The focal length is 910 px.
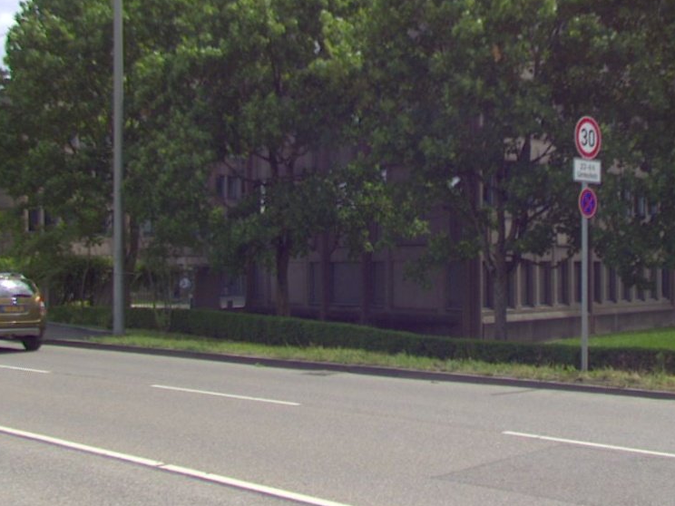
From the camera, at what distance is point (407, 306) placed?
111 ft

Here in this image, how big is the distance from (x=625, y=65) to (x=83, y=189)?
1721 cm

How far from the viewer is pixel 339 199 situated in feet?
89.1

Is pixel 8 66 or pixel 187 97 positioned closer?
pixel 187 97

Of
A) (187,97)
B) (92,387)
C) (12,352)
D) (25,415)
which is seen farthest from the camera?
(187,97)

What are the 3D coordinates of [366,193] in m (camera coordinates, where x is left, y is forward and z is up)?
(-0.89, 26.37, 1.69)

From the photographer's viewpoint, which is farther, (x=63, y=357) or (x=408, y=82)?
(x=408, y=82)

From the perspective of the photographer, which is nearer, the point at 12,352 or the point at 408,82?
the point at 12,352

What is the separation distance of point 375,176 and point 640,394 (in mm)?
14870

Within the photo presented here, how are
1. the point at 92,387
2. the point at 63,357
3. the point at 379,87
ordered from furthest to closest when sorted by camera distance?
the point at 379,87
the point at 63,357
the point at 92,387

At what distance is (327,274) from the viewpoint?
121 feet

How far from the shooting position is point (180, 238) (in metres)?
26.9

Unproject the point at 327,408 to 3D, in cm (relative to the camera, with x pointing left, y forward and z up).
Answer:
(10, 1058, -176)

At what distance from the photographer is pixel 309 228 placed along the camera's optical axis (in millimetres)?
24046

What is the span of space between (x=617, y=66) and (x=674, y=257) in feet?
15.2

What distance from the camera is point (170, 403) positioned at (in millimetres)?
11024

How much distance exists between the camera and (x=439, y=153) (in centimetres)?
1899

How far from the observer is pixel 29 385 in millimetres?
13328

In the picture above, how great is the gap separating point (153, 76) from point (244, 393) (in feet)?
48.1

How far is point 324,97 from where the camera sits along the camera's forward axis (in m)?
27.9

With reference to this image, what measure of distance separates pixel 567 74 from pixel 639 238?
365 cm

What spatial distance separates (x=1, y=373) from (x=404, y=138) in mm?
9394

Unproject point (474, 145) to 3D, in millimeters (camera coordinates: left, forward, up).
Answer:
(-3011, 19597, 2284)
